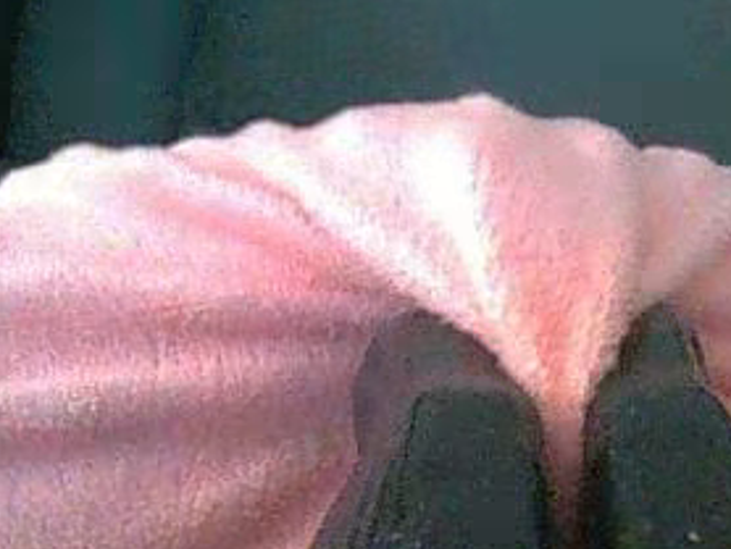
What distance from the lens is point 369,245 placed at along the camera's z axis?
10.5 cm

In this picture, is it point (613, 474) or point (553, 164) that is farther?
point (553, 164)

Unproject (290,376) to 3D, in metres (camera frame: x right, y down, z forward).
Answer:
(-0.007, 0.010, 0.107)

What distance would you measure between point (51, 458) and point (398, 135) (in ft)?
0.16

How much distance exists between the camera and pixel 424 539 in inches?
2.49

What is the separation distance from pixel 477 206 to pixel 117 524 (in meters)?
0.04

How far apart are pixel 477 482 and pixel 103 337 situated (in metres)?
0.06

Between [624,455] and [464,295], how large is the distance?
0.089 feet

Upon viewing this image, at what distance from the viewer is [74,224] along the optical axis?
0.12 meters

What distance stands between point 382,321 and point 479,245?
0.045ft

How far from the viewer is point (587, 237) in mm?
97

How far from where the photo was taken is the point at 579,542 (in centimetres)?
7.2

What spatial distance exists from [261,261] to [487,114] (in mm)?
30

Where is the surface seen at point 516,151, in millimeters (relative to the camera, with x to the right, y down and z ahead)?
(16, -13, 109)

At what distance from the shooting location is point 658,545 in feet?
0.21

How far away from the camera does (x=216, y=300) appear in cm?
11.1

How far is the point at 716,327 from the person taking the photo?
0.12 m

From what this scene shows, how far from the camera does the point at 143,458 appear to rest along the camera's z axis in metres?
0.10

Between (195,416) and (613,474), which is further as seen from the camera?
(195,416)

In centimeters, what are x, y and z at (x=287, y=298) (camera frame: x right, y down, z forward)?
(-0.8, 0.2, 11.0)

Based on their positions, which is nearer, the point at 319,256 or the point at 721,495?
the point at 721,495
